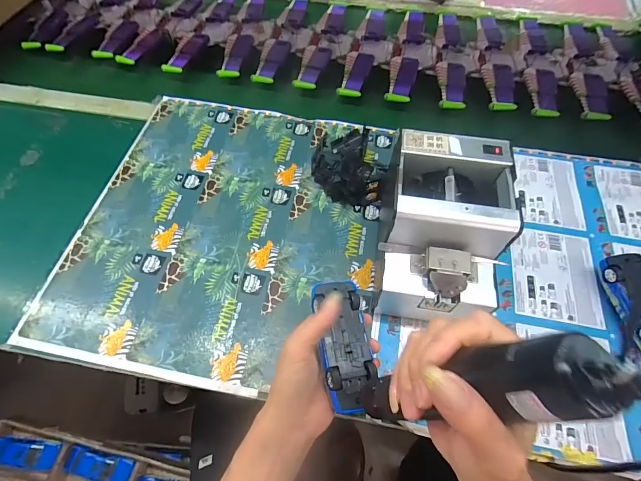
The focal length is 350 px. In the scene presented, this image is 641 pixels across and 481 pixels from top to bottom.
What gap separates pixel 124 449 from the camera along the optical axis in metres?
0.70

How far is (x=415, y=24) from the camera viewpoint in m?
0.73

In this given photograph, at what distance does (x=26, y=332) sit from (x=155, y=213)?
0.693 ft

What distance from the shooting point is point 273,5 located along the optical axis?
77.6 centimetres

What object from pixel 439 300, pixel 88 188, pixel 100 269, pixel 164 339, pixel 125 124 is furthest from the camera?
pixel 125 124

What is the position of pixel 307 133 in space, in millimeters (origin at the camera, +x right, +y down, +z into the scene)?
(-21, -182, 606)

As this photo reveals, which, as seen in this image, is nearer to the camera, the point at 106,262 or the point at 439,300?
the point at 439,300

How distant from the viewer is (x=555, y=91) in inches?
24.90

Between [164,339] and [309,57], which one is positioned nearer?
[164,339]

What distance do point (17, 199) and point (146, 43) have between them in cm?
38.9

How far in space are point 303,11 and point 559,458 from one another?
86.0 cm

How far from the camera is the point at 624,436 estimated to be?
1.253ft

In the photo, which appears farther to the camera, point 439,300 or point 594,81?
point 594,81

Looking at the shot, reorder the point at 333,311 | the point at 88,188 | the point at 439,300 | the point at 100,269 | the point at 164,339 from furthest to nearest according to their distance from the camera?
the point at 88,188 > the point at 100,269 > the point at 164,339 > the point at 439,300 > the point at 333,311

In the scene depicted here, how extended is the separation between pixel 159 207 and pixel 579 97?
740mm

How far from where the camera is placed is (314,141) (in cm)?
59.7

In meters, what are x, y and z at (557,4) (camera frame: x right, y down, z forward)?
(0.568, -0.567, 0.854)

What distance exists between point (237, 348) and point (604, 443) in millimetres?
414

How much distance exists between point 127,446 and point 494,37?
1107mm

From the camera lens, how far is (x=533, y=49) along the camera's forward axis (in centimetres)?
70.8

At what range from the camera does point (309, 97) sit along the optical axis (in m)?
0.66

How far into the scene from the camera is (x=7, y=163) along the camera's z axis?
0.56 metres

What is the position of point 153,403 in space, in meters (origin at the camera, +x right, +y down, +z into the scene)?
(-0.413, 0.404, 0.877)
